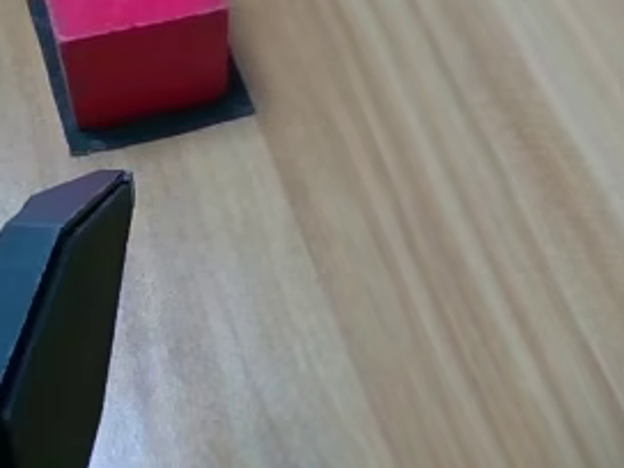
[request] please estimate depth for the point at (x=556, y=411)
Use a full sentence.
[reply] The photo places the point at (x=556, y=411) at a depth of 217 mm.
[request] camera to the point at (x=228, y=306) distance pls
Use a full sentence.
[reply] The distance between the lens and the point at (x=228, y=306) is 219 mm.
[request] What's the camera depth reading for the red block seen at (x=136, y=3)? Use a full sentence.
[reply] Seen from the camera, the red block seen at (x=136, y=3) lies at a depth of 205 mm.
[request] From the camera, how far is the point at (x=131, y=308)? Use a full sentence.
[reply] Relative to the camera, the point at (x=131, y=308) sits at a depth of 217 mm.
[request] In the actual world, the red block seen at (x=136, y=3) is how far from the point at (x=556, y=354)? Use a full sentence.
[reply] The red block seen at (x=136, y=3) and the point at (x=556, y=354) are 131 mm apart.
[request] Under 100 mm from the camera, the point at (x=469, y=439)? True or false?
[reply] false
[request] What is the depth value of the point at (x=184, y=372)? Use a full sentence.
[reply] From the lens, the point at (x=184, y=372) is about 212 mm away.
